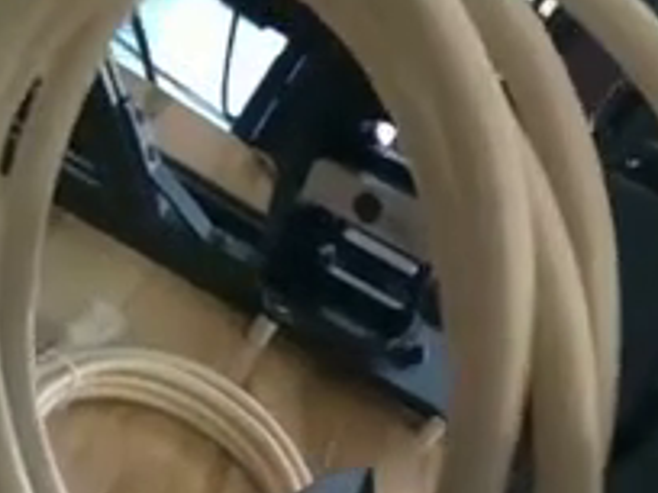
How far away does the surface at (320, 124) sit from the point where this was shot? 0.215 meters
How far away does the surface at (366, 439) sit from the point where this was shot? 0.533 meters
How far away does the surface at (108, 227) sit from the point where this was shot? 0.556 meters
